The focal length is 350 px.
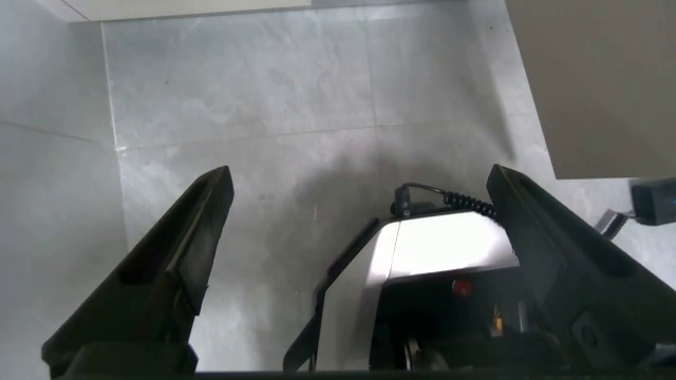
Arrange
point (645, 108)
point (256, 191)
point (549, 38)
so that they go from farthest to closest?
point (256, 191) > point (549, 38) > point (645, 108)

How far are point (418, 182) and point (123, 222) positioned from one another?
628 mm

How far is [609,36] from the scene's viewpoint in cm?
48.6

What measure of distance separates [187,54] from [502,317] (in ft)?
2.49

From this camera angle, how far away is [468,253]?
20.81 inches

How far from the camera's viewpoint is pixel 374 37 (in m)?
0.73

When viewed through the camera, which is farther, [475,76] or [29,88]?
[475,76]

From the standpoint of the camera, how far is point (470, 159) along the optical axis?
0.78 meters

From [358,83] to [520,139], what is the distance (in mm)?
391

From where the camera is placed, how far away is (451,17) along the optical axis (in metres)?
0.74

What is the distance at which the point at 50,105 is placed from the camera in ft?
1.68

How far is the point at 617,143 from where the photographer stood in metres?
0.52

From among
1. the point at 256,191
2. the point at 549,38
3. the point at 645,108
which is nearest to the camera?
the point at 645,108

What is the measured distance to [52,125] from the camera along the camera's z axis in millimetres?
517

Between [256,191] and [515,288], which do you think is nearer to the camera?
[515,288]

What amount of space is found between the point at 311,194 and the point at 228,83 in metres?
0.28

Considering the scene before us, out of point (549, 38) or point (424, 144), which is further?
point (424, 144)

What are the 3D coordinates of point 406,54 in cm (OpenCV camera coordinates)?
(14.5, -29.9, 74.0)

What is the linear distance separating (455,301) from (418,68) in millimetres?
487

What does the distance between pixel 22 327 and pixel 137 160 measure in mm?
349

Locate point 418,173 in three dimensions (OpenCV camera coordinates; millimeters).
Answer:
(178, -45, 766)

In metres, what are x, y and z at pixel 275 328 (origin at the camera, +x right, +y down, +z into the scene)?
(-0.141, 0.301, 0.767)

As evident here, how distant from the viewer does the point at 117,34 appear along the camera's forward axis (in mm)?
678
